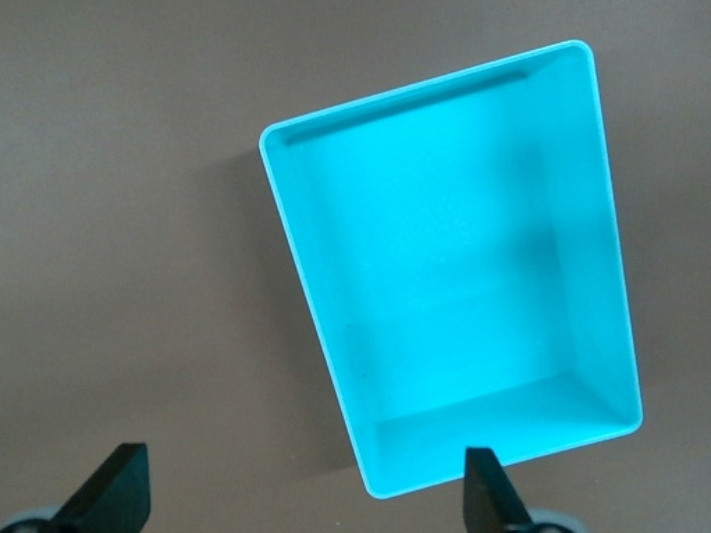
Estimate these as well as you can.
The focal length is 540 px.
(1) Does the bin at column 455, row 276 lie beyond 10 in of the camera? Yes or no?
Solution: Yes
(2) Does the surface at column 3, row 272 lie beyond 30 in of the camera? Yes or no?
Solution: No
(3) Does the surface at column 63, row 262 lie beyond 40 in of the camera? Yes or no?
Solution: No
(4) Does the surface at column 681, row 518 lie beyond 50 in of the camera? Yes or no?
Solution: No
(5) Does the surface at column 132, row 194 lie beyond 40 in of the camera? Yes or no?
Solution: No
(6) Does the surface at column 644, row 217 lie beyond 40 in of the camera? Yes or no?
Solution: No
